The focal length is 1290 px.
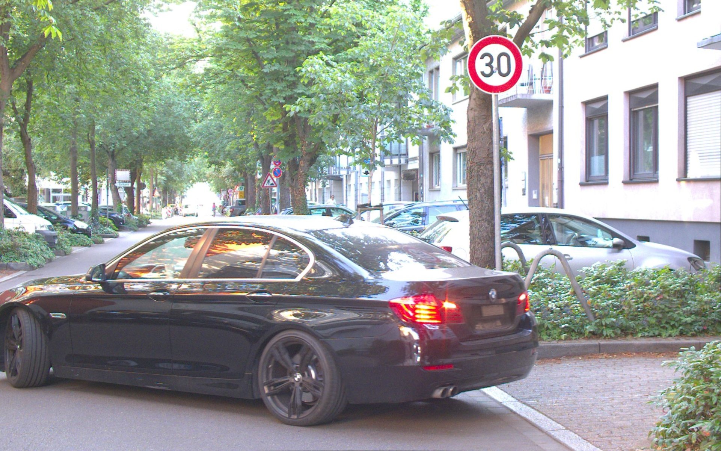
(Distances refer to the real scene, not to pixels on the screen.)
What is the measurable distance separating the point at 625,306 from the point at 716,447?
7436 millimetres

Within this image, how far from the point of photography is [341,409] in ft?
28.5

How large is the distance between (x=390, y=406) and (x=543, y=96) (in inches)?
997

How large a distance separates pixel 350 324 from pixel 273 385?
79 centimetres

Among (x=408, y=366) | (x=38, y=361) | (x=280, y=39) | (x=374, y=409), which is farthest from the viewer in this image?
(x=280, y=39)

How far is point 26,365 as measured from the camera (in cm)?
1049

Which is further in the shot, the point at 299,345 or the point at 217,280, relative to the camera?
the point at 217,280

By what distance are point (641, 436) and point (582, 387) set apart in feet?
7.83

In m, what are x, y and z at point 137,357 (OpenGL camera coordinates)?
(-1.66, -1.02, -9.70)

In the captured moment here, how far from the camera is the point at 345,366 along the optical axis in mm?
8560

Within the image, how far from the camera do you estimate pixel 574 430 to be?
8.83 meters

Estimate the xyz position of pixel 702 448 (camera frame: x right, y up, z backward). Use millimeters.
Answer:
(1673, -1096, -6252)

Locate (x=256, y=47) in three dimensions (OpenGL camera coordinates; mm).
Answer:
(-3218, 5421, -40592)

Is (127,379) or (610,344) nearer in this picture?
(127,379)

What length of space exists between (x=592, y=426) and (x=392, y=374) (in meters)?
1.56

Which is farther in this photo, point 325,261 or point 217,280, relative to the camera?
point 217,280

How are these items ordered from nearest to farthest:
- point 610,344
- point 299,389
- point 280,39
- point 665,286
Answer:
point 299,389 → point 610,344 → point 665,286 → point 280,39

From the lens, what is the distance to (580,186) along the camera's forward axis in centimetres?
3157

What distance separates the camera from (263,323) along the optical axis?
29.7 feet

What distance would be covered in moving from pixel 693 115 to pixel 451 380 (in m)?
16.9

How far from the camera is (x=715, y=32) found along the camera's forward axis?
69.8ft

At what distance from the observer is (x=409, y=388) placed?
8.36m

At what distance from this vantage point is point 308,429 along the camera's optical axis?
8667mm
